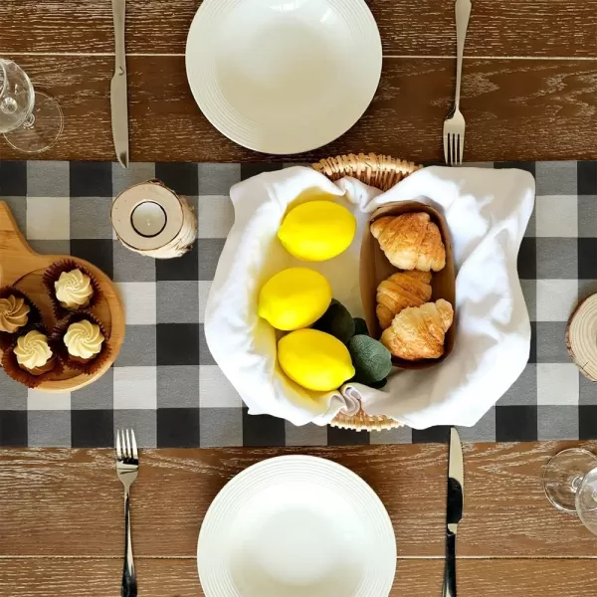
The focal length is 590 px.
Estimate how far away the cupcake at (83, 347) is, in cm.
75.2
